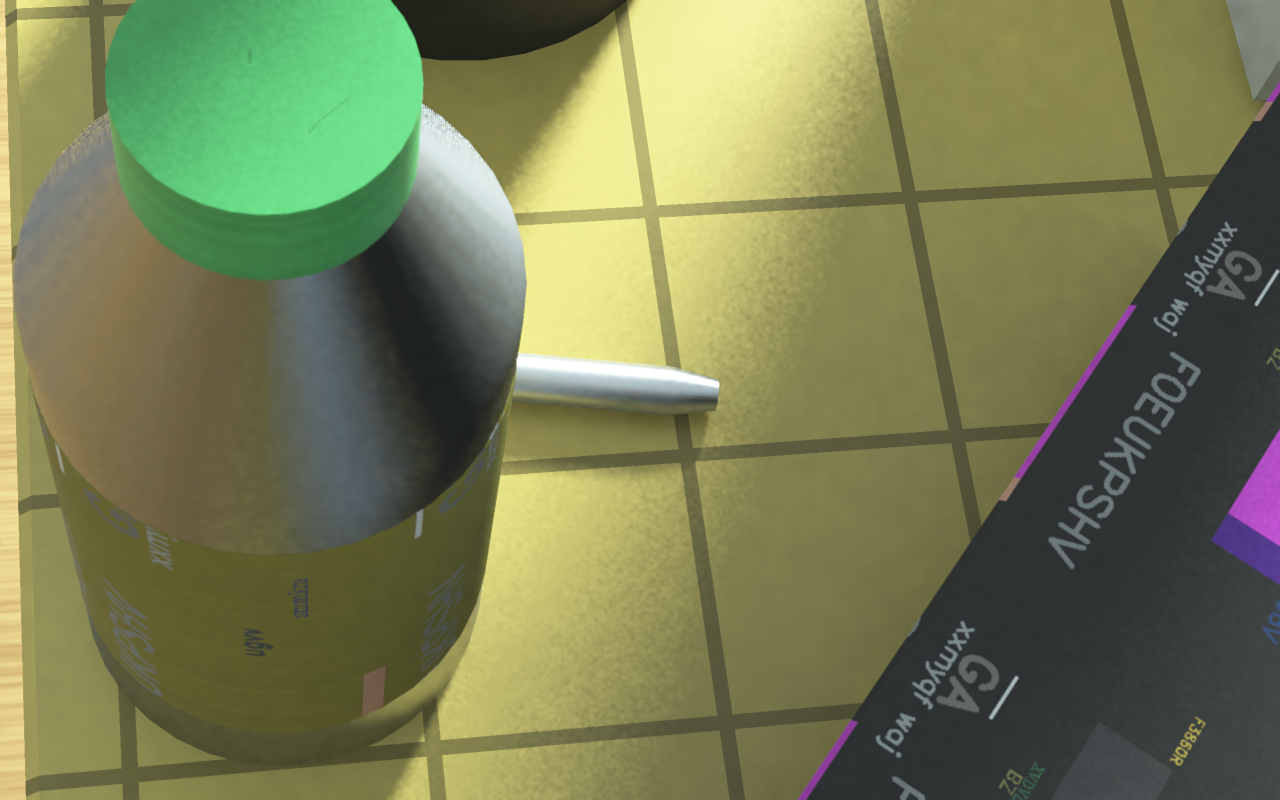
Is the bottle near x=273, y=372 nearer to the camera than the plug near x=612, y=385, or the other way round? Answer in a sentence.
The bottle is nearer.
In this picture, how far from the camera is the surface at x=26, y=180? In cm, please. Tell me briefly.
37.9 centimetres, roughly.
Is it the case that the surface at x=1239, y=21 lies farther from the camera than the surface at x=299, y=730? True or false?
true
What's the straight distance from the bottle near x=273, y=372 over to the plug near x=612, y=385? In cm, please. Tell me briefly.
About 11.9 centimetres apart.
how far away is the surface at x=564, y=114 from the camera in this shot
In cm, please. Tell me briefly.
Somewhere near 39.5 centimetres.
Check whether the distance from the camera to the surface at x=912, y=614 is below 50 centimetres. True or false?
true
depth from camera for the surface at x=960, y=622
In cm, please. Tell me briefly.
About 29.6 centimetres from the camera.
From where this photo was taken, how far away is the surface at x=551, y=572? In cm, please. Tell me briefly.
Roughly 36.2 centimetres.
